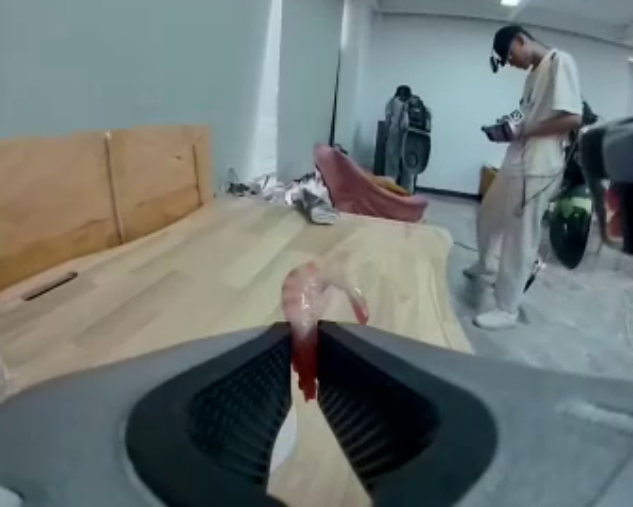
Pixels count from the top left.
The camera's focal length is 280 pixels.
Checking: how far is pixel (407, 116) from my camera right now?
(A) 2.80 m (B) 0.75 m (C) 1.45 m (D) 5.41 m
A
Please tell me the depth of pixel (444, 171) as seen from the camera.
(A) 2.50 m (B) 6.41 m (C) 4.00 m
C
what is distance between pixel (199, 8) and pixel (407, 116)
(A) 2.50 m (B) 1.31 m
A
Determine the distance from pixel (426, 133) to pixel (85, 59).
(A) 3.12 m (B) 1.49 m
A
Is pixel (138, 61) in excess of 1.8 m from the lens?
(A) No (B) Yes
A
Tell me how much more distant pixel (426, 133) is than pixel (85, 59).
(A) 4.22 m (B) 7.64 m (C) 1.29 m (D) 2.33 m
D
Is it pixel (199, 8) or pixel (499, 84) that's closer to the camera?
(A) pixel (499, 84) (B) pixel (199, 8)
B
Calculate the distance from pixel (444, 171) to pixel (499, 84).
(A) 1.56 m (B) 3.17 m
A
